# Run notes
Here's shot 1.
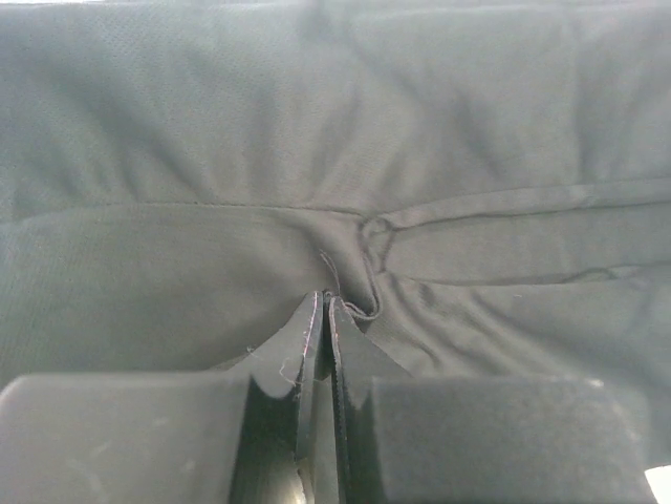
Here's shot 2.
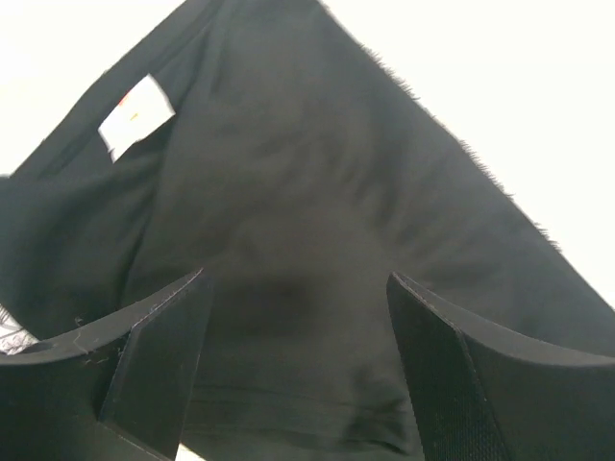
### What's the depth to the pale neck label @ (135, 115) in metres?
0.172 m

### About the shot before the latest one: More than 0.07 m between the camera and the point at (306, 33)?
Yes

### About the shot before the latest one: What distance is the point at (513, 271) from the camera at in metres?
0.186 m

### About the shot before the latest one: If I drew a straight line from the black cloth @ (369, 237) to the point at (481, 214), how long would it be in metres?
0.054 m

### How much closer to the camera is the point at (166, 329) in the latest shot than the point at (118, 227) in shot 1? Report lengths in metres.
0.050 m

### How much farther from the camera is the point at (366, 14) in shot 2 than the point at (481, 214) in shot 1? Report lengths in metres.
0.031 m

